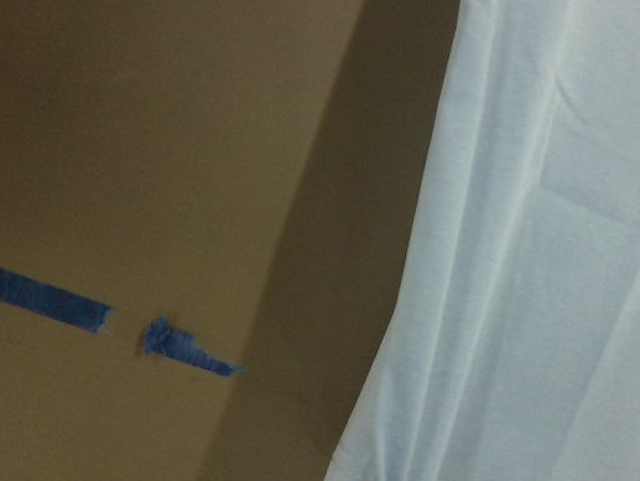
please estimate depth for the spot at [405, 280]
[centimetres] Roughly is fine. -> 19 centimetres.
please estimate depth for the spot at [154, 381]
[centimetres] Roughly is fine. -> 20 centimetres.
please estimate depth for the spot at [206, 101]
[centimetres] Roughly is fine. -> 19 centimetres.
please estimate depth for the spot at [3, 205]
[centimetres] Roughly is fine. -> 19 centimetres.
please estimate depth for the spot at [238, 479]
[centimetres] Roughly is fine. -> 21 centimetres.
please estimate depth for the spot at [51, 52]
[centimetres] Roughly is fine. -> 18 centimetres.
